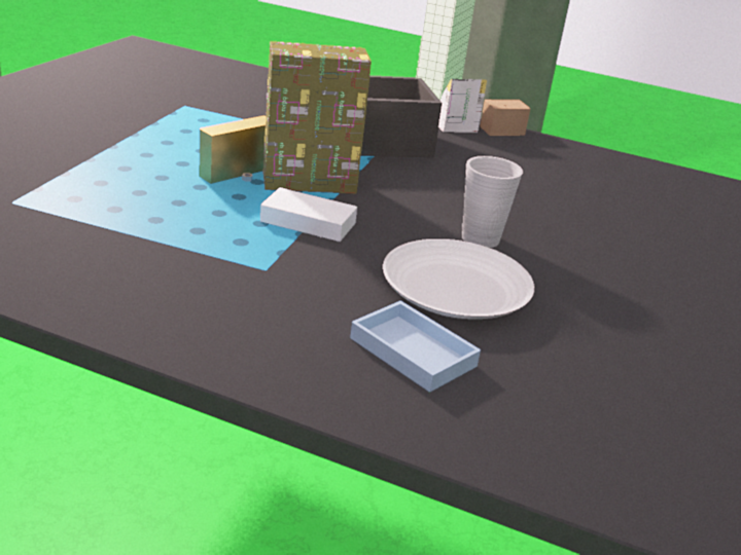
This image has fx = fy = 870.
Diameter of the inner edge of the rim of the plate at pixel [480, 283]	16.6 cm
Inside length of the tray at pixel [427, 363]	10.4 cm
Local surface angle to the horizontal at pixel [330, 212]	0 degrees
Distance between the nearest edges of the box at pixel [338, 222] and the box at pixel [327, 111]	4.3 cm
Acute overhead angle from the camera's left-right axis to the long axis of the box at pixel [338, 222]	18 degrees
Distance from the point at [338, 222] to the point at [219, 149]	21.4 cm
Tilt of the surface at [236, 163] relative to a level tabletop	90 degrees
